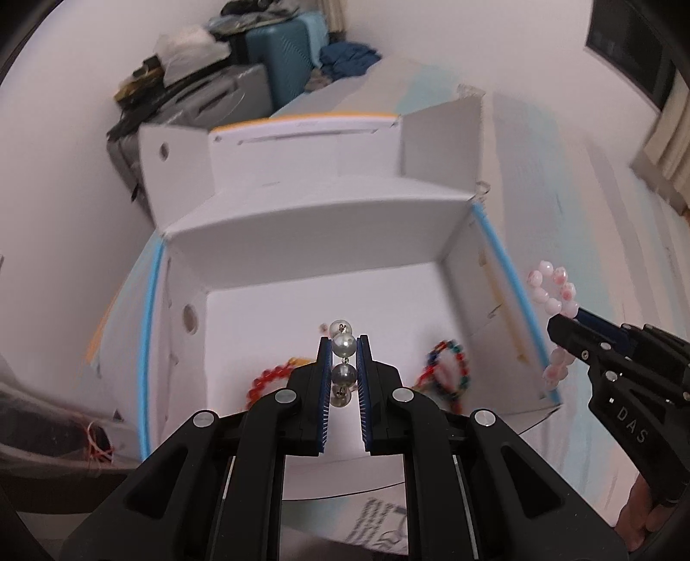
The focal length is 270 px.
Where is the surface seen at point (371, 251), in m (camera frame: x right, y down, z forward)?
(0.035, -0.039, 0.312)

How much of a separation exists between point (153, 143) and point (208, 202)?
0.142m

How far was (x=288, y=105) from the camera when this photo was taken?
26.33 inches

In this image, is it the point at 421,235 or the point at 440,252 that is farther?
the point at 440,252

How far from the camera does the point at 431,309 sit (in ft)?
1.050

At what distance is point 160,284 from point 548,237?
607 millimetres

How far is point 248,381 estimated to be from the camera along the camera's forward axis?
0.889 feet

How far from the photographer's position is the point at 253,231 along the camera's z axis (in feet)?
0.812

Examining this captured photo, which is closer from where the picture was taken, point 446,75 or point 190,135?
point 190,135

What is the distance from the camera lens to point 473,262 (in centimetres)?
27.6

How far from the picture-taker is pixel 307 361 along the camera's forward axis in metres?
0.280

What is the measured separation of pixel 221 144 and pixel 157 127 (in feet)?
0.621

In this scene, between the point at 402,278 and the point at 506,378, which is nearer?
the point at 506,378

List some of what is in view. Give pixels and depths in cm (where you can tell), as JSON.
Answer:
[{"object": "grey case", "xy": [207, 101], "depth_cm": 45.4}, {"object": "teal suitcase", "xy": [282, 47]}]

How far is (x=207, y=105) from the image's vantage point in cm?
46.1

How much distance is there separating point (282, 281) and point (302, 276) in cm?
2.6

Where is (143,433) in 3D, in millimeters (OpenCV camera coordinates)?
(-151, 113, 135)

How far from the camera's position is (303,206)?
236 mm
